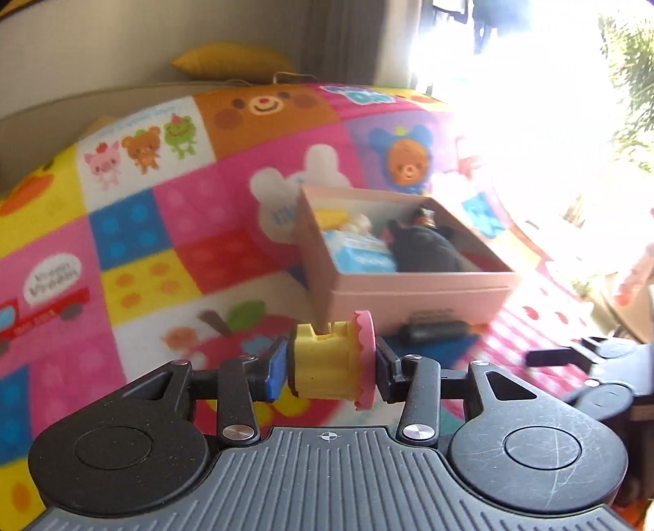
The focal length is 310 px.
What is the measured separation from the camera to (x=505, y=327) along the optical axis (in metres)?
0.30

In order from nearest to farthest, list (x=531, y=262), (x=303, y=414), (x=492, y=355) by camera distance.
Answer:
(x=303, y=414), (x=492, y=355), (x=531, y=262)

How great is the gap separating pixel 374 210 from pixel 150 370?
0.33 meters

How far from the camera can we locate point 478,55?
1836mm

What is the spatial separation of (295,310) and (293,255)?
0.315 feet

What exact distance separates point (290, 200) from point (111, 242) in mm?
245

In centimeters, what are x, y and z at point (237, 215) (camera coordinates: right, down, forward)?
(-11.8, -7.1, 38.5)

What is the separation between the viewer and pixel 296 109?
408 mm

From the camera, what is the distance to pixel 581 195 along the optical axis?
1257 mm

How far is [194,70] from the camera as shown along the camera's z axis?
0.73 meters

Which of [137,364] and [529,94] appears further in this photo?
[529,94]

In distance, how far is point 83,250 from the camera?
0.28 metres

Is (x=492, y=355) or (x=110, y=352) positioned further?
(x=492, y=355)

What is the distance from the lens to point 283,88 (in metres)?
0.43

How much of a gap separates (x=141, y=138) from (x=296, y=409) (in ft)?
1.27

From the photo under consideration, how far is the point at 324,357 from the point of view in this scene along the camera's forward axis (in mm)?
128

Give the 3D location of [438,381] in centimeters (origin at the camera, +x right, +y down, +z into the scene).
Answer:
(3.4, 3.4, 8.6)

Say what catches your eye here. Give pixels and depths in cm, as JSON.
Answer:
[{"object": "small toy", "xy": [327, 362], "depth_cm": 12.7}, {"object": "printed mat", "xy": [135, 229], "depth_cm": 32.4}, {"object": "pink box", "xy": [409, 294], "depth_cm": 24.9}]
